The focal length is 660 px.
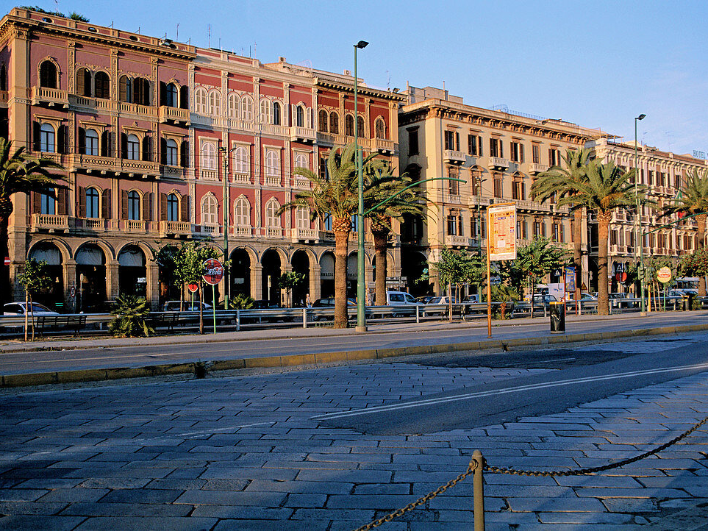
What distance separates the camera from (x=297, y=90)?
166 ft

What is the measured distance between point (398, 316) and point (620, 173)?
20.3m

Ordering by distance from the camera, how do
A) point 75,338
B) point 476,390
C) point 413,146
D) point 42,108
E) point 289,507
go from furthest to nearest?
point 413,146, point 42,108, point 75,338, point 476,390, point 289,507

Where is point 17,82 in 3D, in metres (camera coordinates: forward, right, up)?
(38.78, -19.85, 10.77)

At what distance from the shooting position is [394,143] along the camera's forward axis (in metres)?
56.2

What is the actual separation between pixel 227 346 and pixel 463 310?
2117cm

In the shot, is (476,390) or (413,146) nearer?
(476,390)

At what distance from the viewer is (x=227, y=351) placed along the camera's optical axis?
61.3ft

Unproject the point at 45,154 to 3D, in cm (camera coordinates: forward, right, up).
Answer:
(3942, -1849, 663)

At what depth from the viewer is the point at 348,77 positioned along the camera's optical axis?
2181 inches

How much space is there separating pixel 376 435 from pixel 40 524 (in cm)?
396

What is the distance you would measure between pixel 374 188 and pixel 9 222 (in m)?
21.8

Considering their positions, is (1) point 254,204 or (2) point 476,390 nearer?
(2) point 476,390

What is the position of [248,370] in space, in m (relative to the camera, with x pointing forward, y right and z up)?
(14.22, -2.28, -2.25)

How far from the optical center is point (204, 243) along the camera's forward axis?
44.6 metres

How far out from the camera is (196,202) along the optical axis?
45425mm

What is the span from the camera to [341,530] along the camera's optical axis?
4.69m

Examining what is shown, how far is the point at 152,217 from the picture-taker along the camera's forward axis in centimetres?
4373

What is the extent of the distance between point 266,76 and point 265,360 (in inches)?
1490

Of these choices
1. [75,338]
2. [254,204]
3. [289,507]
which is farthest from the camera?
[254,204]

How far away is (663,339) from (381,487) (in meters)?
20.0

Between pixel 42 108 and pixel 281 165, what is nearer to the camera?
pixel 42 108

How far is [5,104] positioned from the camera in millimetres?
39355
